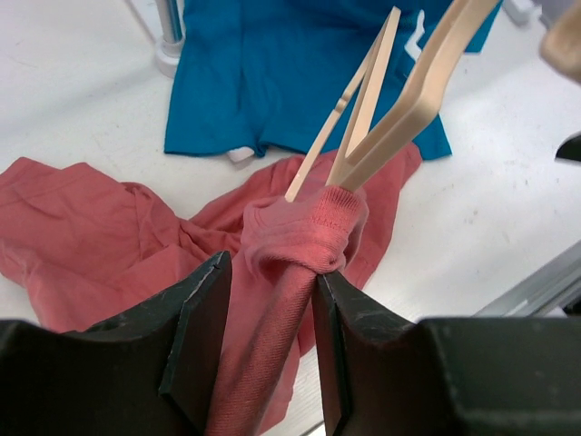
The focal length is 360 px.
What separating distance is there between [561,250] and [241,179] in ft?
1.484

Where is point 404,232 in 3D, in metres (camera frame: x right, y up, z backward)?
(0.160, -0.015, -0.472)

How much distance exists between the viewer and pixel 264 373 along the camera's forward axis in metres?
0.117

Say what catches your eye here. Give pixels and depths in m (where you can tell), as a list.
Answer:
- red fabric [92, 228]: 0.416 m
- hanger [399, 101]

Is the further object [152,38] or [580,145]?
[152,38]

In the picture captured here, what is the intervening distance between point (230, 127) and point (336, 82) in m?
0.175

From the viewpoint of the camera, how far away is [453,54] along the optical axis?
3.81 inches

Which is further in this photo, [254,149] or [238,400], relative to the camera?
[254,149]

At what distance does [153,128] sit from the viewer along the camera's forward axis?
474 millimetres

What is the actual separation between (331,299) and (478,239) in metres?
0.461

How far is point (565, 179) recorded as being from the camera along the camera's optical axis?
1.713ft

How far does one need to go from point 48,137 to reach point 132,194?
146 millimetres

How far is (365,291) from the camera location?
0.445m

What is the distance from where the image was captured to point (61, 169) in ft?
1.438

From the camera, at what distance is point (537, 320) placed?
0.035 m

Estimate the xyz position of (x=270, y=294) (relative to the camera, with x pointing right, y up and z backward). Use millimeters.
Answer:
(-5, -27, -132)

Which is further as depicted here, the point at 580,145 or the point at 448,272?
the point at 448,272

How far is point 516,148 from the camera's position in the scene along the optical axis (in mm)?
528
